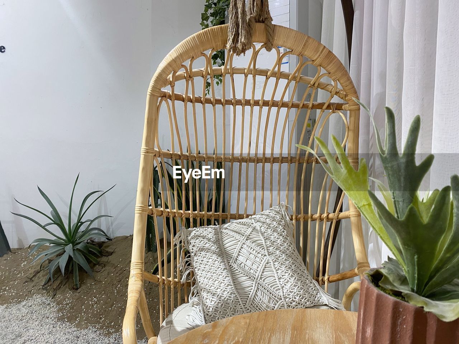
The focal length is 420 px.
measured depth of the white woven pillow: 120 cm.
pixel (128, 175) z-depth: 205 cm.
the white woven pillow located at (248, 268) to the woven rattan backrest located at (242, 150) dist: 43 cm.
dist the green succulent leaf located at (353, 186) to the agave plant located at (68, 238): 152 cm.
the green succulent leaf located at (353, 186) distance from viewpoint: 71 cm.
